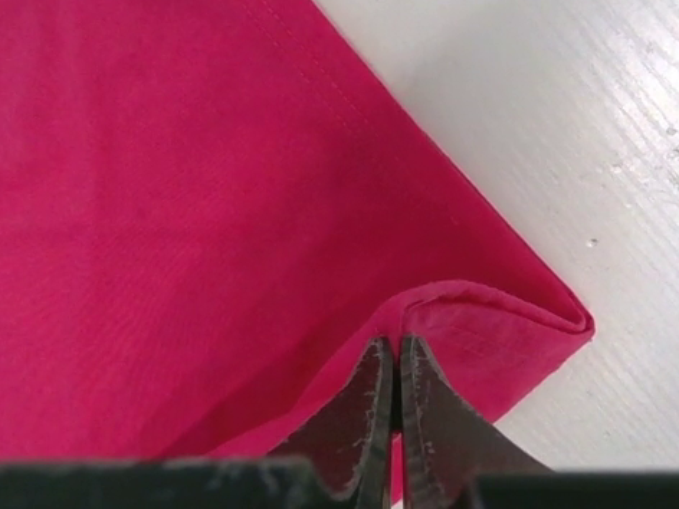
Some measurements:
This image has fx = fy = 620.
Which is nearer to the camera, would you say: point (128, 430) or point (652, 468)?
Point (652, 468).
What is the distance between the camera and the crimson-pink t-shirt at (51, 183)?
265 mm.
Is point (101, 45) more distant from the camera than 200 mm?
Yes.
